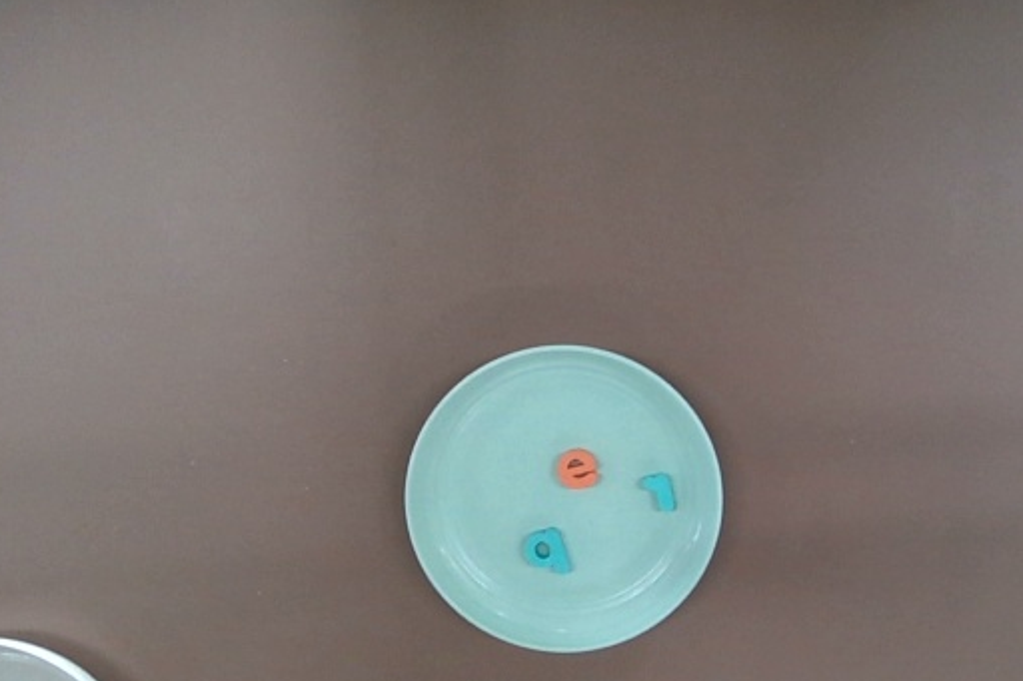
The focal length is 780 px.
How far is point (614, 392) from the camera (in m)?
0.492
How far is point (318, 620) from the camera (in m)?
0.530
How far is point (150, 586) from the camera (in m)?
0.527
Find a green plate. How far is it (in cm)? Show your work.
Position in the image: (556, 568)
Edge pixels: (406, 499), (722, 499)
Span in the image = 722 - 406 = 316 px
Physical span ≈ 19.9 cm
Depth = focal length · physical span / span in the image = 780 · 19.9 / 316 = 49.1 cm
